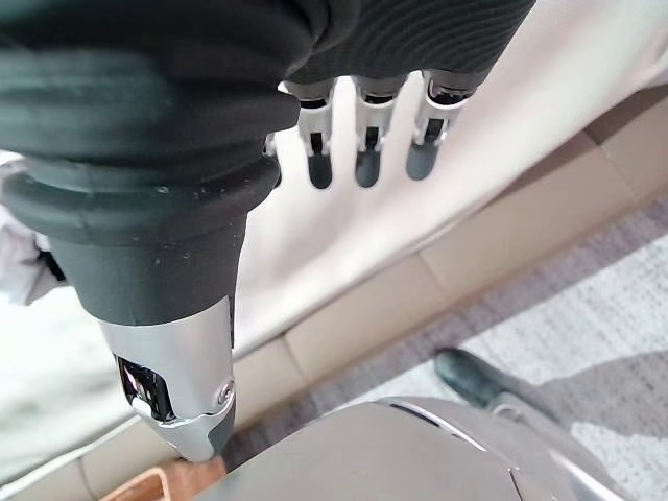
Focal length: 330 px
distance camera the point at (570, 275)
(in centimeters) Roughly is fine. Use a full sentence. From the lens, the point at (570, 275) is about 55 cm away.
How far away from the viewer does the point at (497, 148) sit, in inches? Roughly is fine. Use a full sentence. The camera sees the point at (497, 148) at a depth of 13 in.
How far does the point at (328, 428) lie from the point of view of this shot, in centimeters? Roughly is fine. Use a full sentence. The distance between the lens and the point at (328, 428) is 11 cm.
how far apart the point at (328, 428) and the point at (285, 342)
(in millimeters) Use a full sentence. From the point at (328, 428) to the point at (285, 342) it is 334 mm.
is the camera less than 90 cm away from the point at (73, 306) yep
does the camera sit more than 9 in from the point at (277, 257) yep
